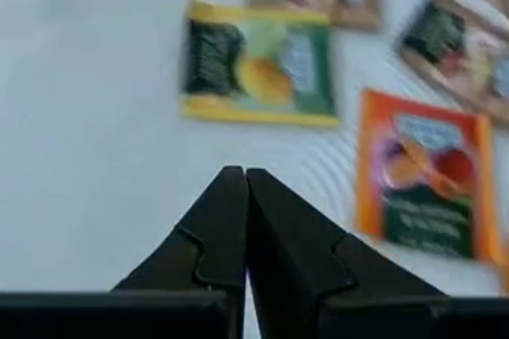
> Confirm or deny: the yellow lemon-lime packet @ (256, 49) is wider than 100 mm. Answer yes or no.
No
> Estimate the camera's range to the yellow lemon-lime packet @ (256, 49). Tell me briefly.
261 mm, roughly.
